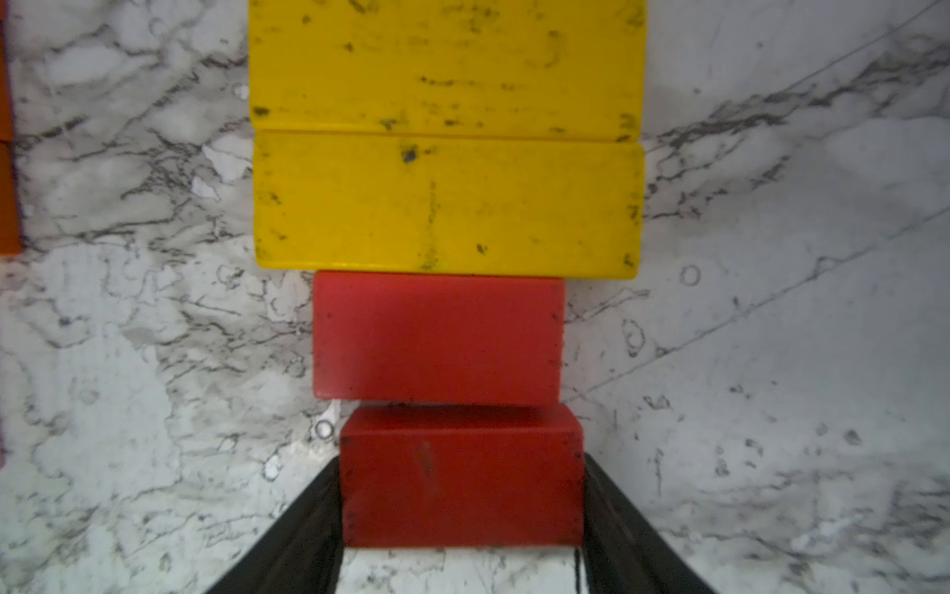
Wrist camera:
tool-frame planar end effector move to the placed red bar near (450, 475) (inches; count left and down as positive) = +0.1, -0.7
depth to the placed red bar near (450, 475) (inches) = 3.1
